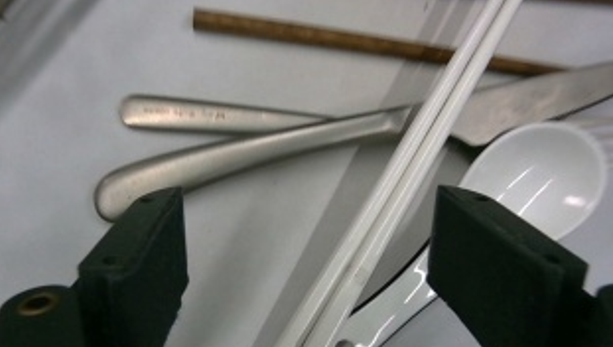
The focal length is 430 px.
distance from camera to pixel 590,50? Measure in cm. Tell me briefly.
Depth: 20.0 centimeters.
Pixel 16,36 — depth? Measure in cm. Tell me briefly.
15.1 centimeters or so.
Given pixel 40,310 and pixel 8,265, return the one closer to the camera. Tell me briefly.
Closer: pixel 40,310
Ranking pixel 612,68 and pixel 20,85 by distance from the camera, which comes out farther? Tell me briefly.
Looks like pixel 612,68.
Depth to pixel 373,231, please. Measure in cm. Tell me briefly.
About 15.7 centimeters from the camera.
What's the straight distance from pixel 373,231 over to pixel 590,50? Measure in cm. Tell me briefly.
The distance is about 13.4 centimeters.
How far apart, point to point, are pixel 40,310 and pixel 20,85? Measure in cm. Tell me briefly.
Close to 12.0 centimeters.
